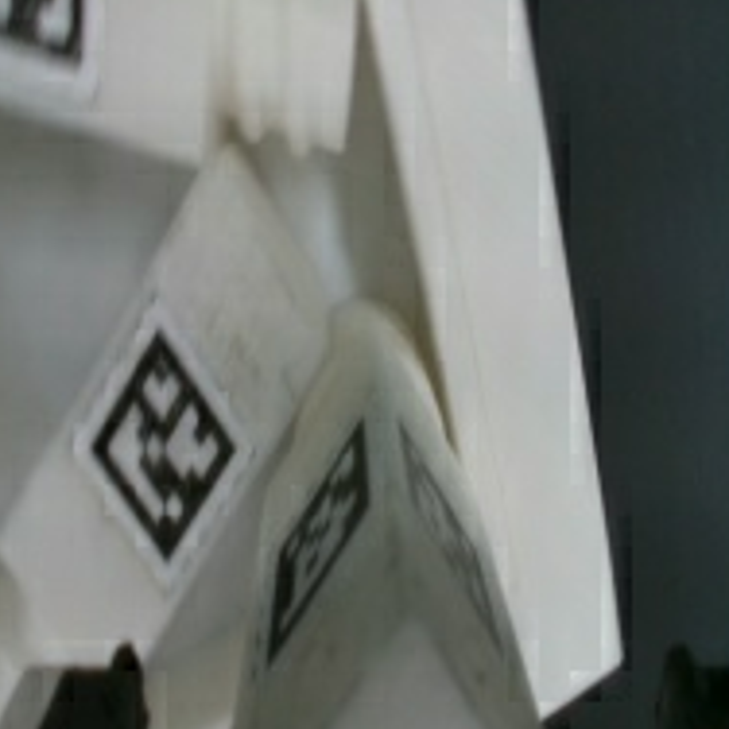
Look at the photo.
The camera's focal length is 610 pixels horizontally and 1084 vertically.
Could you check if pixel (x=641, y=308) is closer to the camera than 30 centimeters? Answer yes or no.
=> Yes
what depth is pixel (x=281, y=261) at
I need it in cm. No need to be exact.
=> 12
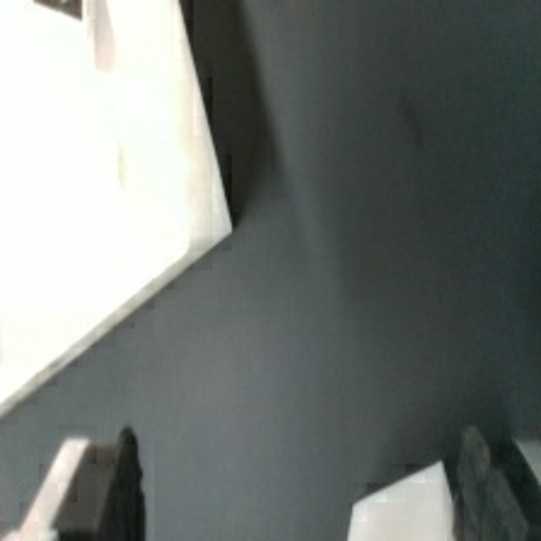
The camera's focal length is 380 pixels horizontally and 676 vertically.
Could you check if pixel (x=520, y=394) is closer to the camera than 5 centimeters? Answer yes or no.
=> No
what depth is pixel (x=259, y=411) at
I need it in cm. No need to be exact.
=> 14
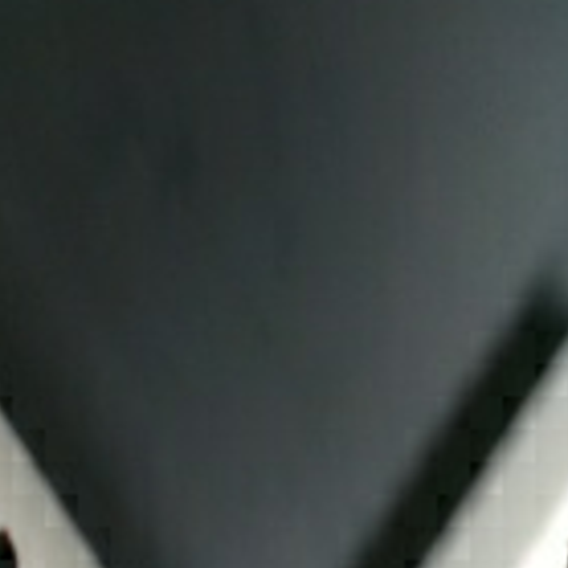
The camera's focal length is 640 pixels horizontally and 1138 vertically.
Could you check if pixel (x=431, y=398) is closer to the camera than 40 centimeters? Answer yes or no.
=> Yes
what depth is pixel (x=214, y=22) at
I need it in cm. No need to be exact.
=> 20
